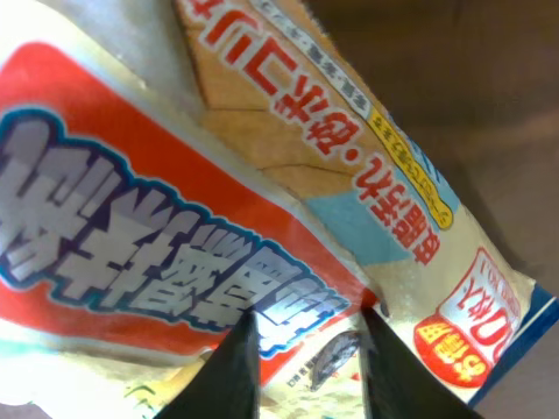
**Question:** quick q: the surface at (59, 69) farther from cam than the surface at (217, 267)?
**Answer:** No.

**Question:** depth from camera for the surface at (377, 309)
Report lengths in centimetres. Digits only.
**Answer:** 9.6

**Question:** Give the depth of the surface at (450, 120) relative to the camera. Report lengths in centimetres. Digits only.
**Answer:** 11.2

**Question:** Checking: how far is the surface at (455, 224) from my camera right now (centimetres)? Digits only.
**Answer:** 10.0

